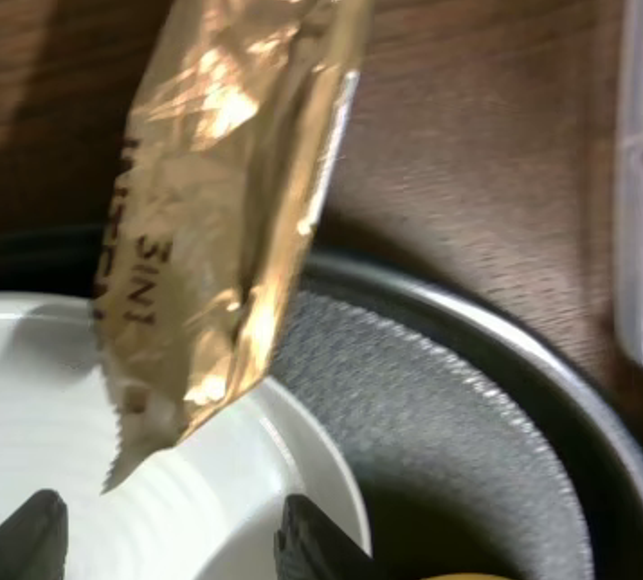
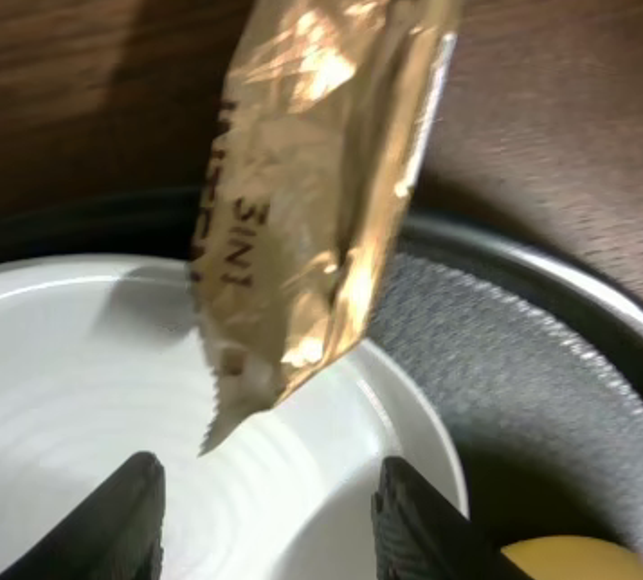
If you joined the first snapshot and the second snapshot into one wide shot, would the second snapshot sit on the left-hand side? yes
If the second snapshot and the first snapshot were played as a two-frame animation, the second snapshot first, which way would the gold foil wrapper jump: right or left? left
